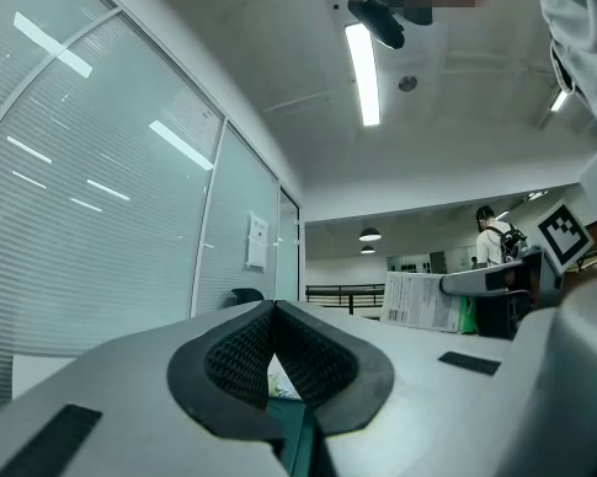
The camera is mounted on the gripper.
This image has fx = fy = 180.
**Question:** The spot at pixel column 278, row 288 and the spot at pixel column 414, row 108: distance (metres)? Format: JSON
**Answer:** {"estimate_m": 3.78}

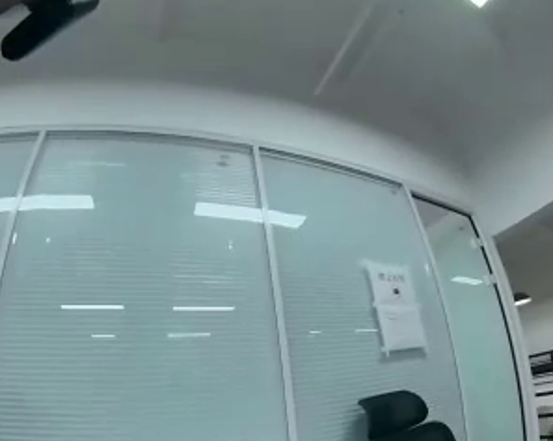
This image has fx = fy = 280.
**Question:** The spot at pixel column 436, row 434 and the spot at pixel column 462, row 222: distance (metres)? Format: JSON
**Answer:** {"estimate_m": 2.03}

